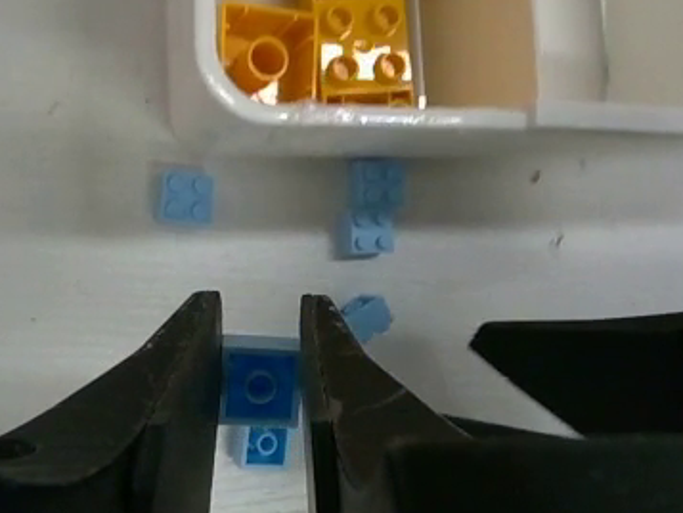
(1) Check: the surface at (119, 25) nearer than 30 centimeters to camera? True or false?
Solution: True.
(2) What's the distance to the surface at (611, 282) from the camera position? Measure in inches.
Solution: Around 12.1 inches.
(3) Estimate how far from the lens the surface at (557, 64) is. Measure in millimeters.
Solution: Around 296 millimeters.
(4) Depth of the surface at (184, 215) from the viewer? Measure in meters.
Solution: Around 0.231 meters.
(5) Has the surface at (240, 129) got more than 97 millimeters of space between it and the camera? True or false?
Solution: True.
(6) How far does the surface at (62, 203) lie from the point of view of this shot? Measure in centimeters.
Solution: Around 22.3 centimeters.
